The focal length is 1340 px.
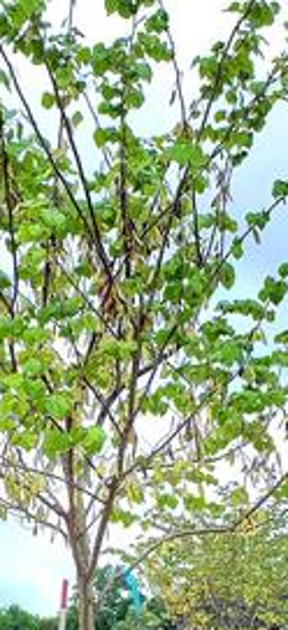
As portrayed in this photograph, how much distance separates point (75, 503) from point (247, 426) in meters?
0.74

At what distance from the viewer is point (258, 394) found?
456cm

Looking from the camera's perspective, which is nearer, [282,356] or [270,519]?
[282,356]

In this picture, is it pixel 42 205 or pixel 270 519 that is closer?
pixel 42 205

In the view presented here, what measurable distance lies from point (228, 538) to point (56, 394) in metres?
15.7

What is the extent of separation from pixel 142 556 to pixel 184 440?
0.52m

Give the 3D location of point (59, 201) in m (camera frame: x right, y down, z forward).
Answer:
(-0.30, -0.39, 4.72)

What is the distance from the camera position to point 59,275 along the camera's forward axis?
4.77m

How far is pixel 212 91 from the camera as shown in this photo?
4.90 metres

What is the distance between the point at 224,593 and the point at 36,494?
15221 millimetres

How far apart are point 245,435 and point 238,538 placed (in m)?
14.5

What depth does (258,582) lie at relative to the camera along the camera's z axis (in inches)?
759

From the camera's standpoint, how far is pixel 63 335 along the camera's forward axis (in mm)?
4312

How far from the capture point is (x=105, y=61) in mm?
4651

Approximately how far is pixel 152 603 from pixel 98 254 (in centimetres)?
1882

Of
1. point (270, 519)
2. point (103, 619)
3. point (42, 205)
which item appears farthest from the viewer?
point (103, 619)

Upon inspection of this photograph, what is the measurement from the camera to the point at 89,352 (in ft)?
14.9

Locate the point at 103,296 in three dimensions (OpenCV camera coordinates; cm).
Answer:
(-14, -6, 470)

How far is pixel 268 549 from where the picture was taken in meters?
19.7

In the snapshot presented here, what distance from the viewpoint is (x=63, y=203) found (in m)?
4.74

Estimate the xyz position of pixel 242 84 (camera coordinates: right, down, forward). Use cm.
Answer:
(35, -82, 495)

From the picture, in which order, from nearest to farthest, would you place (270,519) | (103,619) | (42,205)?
1. (42,205)
2. (270,519)
3. (103,619)
